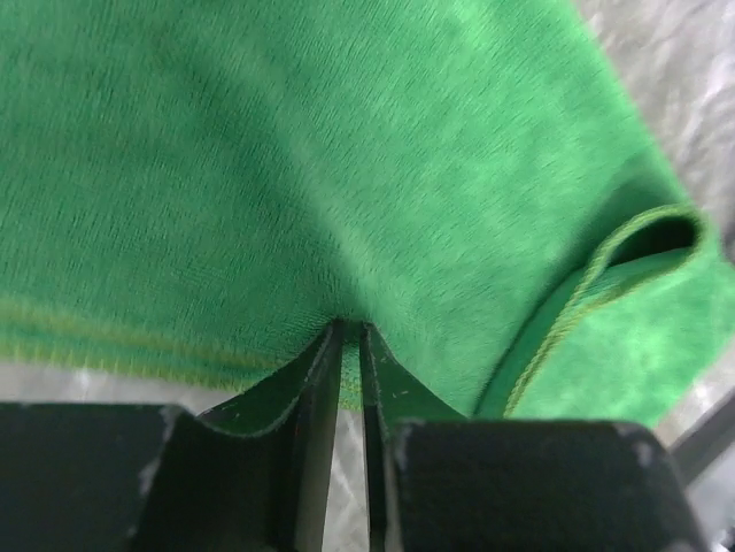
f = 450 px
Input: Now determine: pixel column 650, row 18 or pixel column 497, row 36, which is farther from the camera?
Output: pixel column 650, row 18
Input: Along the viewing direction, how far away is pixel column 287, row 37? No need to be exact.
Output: 10 cm
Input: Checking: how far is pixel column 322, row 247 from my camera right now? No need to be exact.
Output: 13 cm
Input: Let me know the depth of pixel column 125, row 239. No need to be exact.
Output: 11 cm
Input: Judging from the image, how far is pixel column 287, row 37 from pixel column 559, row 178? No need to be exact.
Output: 11 cm
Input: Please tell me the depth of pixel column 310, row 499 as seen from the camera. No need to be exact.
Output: 10 cm
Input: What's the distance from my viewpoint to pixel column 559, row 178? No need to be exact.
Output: 17 cm
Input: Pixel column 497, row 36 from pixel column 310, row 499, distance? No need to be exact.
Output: 13 cm
